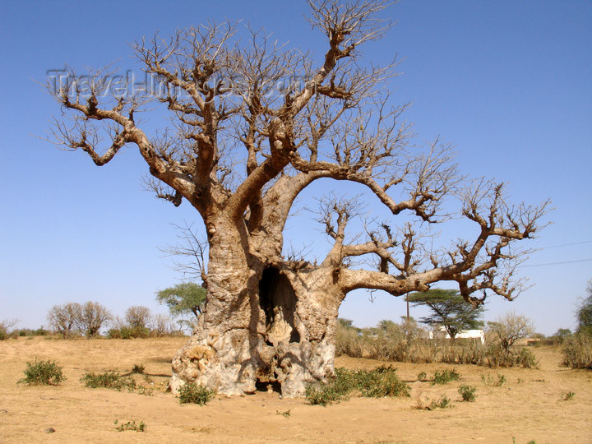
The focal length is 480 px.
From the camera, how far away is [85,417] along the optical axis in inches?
226

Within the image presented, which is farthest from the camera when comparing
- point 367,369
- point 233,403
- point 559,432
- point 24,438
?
point 367,369

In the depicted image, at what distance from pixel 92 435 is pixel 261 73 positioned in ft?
19.7

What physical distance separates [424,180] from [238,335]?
470cm

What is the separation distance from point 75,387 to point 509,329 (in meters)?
10.7

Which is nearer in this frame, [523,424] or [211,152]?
[523,424]

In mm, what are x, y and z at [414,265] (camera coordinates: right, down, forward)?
(2474, 899, 10000)

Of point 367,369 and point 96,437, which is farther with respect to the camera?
point 367,369

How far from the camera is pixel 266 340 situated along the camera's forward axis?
376 inches

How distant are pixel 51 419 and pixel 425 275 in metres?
7.04

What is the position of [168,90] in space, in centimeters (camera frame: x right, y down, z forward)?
(-238, -248, 902)

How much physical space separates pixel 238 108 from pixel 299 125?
1.84m

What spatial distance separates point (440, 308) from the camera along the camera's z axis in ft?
82.2

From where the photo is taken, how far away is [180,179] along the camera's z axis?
889 cm

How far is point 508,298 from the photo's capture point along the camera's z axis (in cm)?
1023

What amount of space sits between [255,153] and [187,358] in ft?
13.1

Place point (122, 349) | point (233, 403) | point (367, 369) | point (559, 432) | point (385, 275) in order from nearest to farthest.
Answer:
point (559, 432) < point (233, 403) < point (385, 275) < point (367, 369) < point (122, 349)

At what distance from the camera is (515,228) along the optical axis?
981 cm

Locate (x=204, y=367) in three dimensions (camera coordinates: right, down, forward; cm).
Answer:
(-159, 252, 830)

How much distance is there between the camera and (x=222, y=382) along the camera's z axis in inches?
327

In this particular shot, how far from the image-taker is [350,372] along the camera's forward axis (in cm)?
1020

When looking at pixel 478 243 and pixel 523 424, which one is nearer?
pixel 523 424

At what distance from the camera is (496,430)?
5645mm
